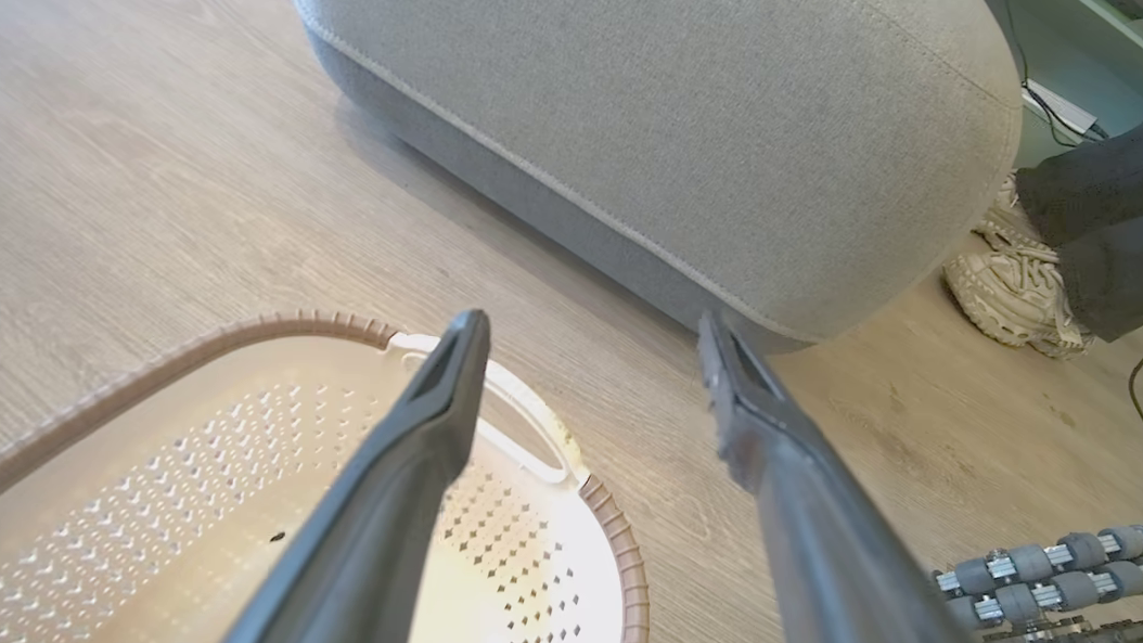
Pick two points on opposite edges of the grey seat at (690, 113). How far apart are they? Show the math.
Physical span ≈ 49.8 cm
Edge pixels: (373, 113), (1019, 113)
Span in the image = 1019 − 373 = 646 px
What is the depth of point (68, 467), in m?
0.188
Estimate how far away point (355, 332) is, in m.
0.253
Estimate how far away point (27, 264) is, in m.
0.347
